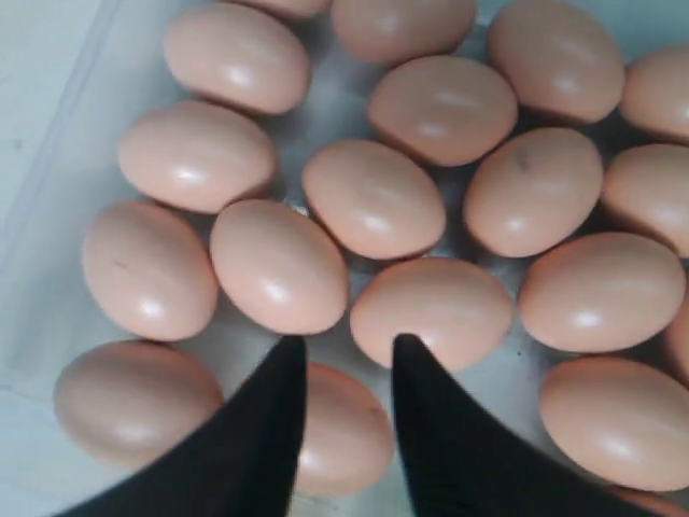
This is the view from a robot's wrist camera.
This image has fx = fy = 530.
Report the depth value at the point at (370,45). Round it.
Approx. 8 inches.
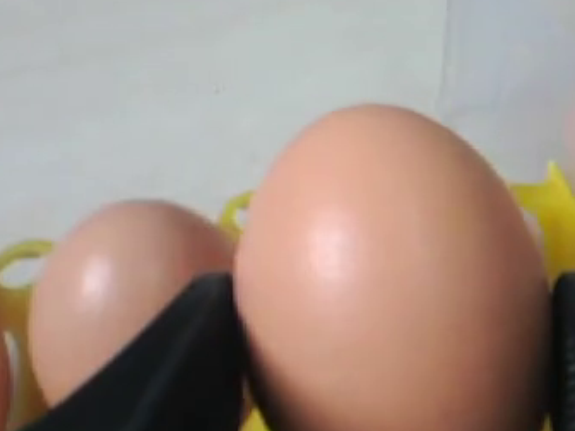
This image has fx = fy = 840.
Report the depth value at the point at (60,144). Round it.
Approx. 11 inches.
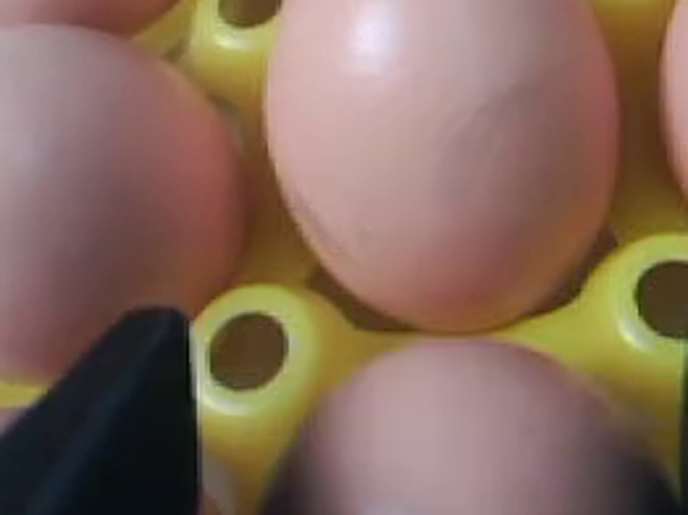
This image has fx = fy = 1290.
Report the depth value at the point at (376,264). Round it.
Approx. 6 inches.
